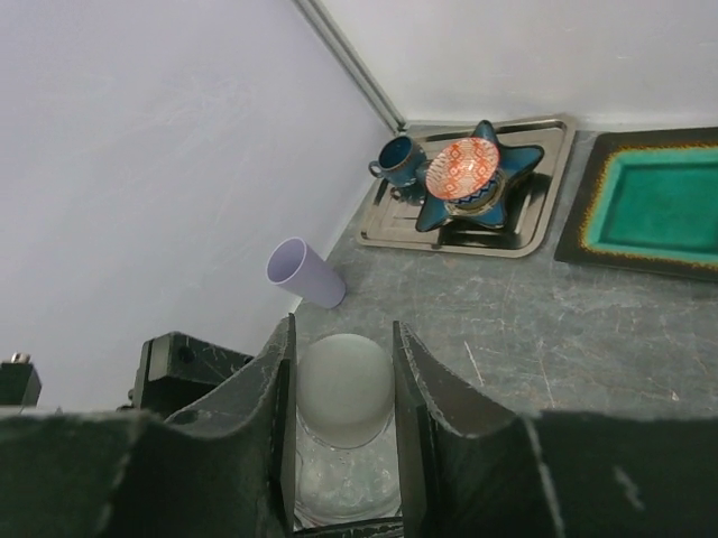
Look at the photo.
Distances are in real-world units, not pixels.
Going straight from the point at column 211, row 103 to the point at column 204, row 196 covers 6.0 in.
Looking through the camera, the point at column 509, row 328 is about 22.6 in away.
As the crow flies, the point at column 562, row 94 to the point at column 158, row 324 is 29.5 in.
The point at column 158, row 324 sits 29.4 in from the camera.
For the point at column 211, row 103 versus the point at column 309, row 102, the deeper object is the point at column 309, row 102.
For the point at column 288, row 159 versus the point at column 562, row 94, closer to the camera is the point at column 562, row 94.
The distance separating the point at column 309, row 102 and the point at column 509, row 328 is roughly 21.7 in.
